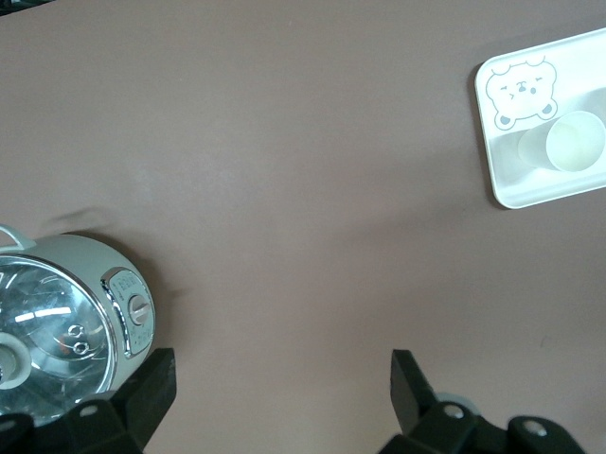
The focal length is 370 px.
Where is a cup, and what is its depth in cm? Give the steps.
Position in the image: (566, 144)
Endpoints: (553, 121), (574, 171)
Size in the image = √((574 - 553)² + (171 - 121)²) = 54 px
Actual size ≈ 7.0 cm
Depth = focal length · actual size / size in the image = 370 · 7.0 / 54 = 48.0 cm
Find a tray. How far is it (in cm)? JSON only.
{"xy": [526, 87], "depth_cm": 52.8}
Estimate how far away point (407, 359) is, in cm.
13.8
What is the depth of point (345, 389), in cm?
60.4
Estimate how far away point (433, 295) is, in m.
0.579
